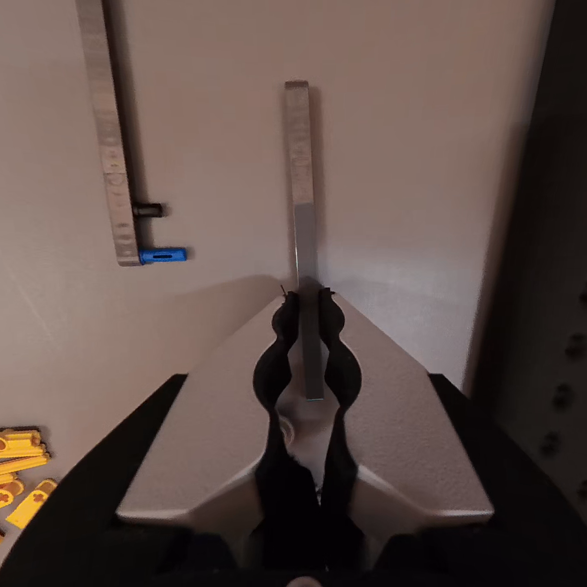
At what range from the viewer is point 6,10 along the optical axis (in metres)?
0.139

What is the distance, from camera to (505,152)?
15.1 centimetres

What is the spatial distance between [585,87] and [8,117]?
0.198 metres

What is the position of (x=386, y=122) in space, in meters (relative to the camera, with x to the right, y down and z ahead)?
(0.036, -0.063, 0.148)

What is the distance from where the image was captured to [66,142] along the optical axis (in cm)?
14.5

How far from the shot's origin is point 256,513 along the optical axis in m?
0.066

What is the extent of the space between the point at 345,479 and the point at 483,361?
11.8 centimetres

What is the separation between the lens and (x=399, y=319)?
0.518 ft

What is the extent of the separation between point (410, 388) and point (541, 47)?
0.468 feet

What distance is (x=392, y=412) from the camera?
8.1cm

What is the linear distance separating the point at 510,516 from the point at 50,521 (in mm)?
78

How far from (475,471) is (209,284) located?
11.6 centimetres

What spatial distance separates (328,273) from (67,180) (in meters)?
0.101

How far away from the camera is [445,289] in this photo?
0.157 metres

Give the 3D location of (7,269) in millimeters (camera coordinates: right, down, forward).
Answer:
(-107, -8, 149)

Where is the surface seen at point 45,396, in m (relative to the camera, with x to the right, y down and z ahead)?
(-0.101, 0.044, 0.155)

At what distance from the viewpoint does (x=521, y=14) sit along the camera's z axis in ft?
0.478

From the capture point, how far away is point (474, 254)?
156mm
